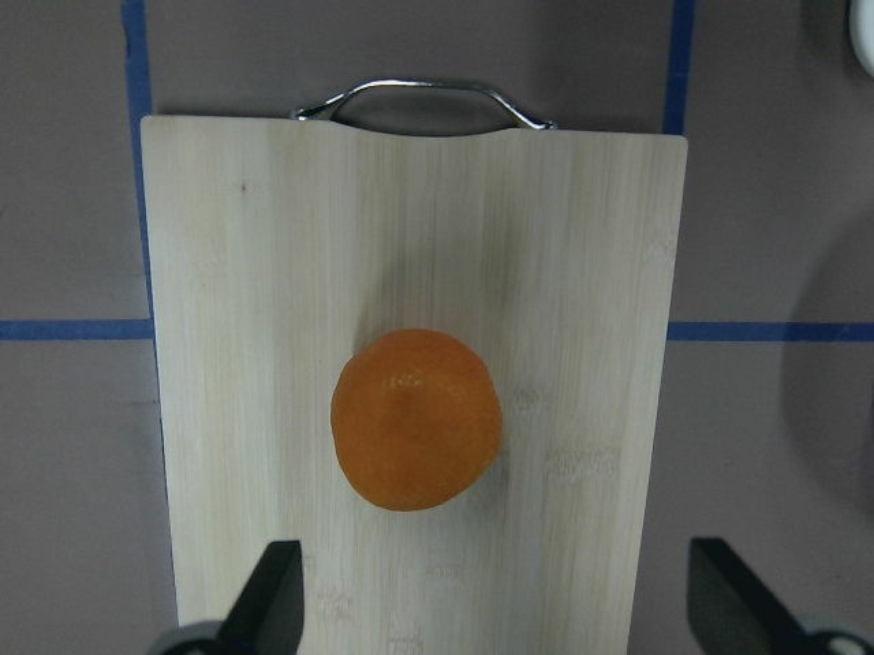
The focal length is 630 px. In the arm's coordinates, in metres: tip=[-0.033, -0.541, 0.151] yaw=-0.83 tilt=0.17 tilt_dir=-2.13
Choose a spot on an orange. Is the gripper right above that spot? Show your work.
Orange: at (414, 403)
Going straight down, the gripper lands at: (465, 434)
Gap right in the image ~ -0.019 m
Gap up in the image ~ 0.012 m
Image right, in the arm's axes = (cos(yaw), sin(yaw)) = (cos(-0.83), sin(-0.83)) = (0.675, -0.738)
Image up, in the arm's axes = (-sin(yaw), cos(yaw)) = (0.738, 0.675)
Move = gap right * image right + gap up * image up = -0.019 * (0.675, -0.738) + 0.012 * (0.738, 0.675) = (-0.004, 0.022) m
Target = tip + move = (-0.033, -0.541) + (-0.004, 0.022) = (-0.037, -0.519) m
Distance to move = sqrt((-0.004)**2 + 0.022**2) = 0.022 m
Lined up (within 0.02 m)? 0.022 >= 0.02, so no
